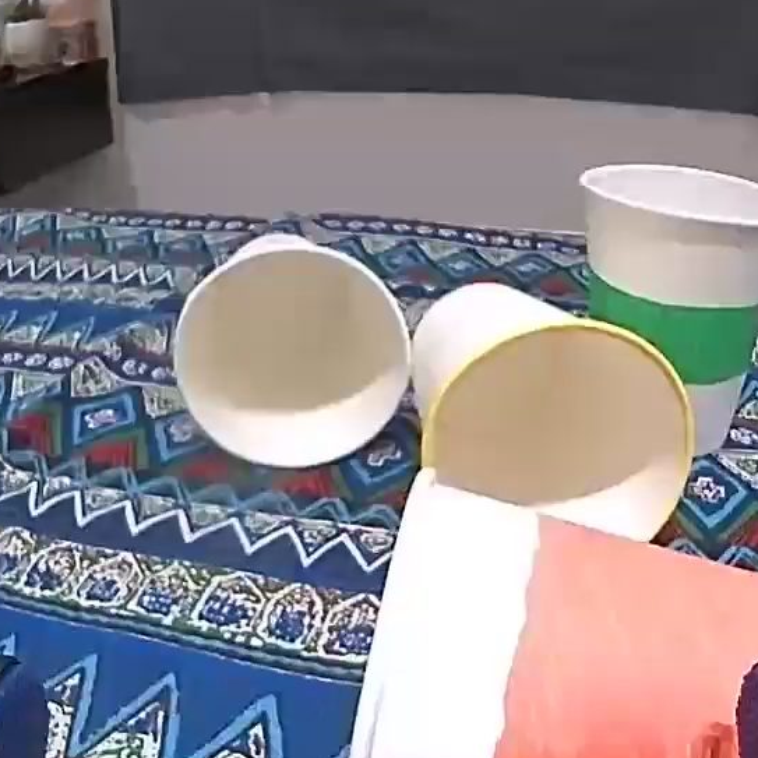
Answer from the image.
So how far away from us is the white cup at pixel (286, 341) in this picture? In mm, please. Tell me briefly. The range from the camera to the white cup at pixel (286, 341) is 285 mm.
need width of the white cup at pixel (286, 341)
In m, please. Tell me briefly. The physical width of the white cup at pixel (286, 341) comes out to 0.075 m.
